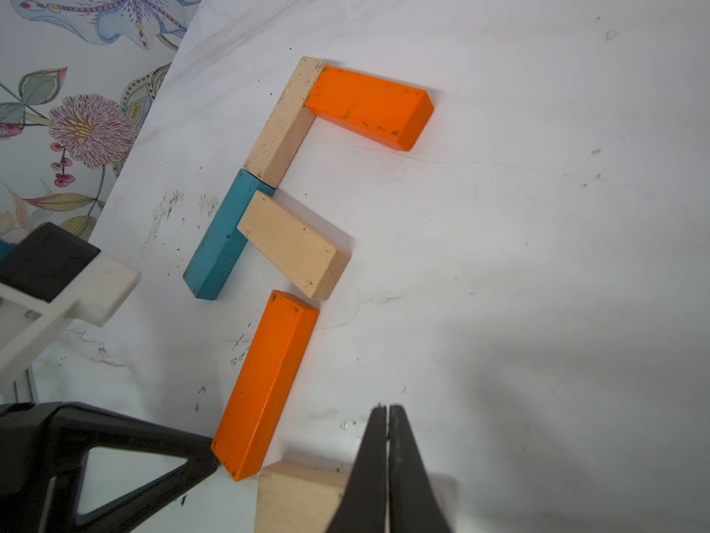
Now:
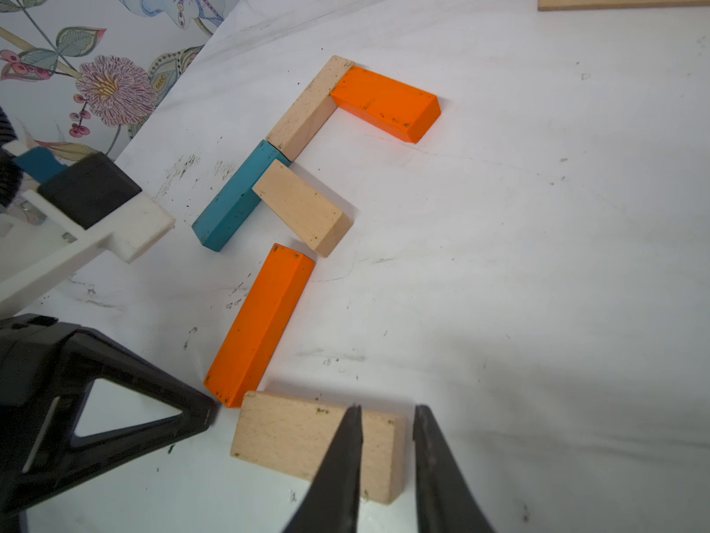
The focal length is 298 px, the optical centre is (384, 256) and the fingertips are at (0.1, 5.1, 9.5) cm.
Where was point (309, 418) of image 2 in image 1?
[330, 504]
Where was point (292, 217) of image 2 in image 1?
[283, 259]
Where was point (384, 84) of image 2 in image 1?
[364, 84]
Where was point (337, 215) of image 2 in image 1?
[331, 253]
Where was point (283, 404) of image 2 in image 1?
[301, 487]
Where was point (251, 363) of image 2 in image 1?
[256, 432]
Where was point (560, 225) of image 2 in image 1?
[601, 239]
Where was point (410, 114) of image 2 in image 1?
[397, 118]
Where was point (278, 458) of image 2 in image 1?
out of view
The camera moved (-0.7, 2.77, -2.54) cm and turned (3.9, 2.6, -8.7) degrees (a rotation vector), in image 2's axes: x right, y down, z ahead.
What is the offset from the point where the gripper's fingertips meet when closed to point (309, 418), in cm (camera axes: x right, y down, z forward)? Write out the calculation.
Same point in image 1: (330, 504)
Lens distortion: small
Without the rotation = (330, 504) rotated by (-3.9, -2.6, 8.7) degrees = (271, 531)
Parallax in y = 531 − 418 = 113 px
Pixels from centre = 531 − 256 = 275 px
Depth = (focal length × move down − pixels from centre × move ahead) / parallax = (298 × 2.77 − 275 × (-2.54)) / 113 = (825.46 − (-698.5)) / 113 = 1523.96 / 113 = 13.5 cm
Right of the camera ≈ -3.4 cm
Down from the camera ≈ 6.9 cm
Offset = (right, down, depth) − fingertips = (-3.4, 6.9, 13.5) − (0.1, 5.1, 9.5) = (-3.5, 1.8, 4.0) cm
Is that point where the fingertips would close? no
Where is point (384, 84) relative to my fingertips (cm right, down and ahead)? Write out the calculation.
Same point in image 1: (364, 84)
Lens distortion: small, but non-square pixels can throw off triangulation
Estimated depth ≈ 20.9 cm
Right of the camera ≈ 0.0 cm
Down from the camera ≈ -11.2 cm
Offset = (right, down, depth) − fingertips = (0.0, -11.2, 20.9) − (0.1, 5.1, 9.5) = (-0.1, -16.3, 11.4) cm
Is that point where the fingertips would close? no
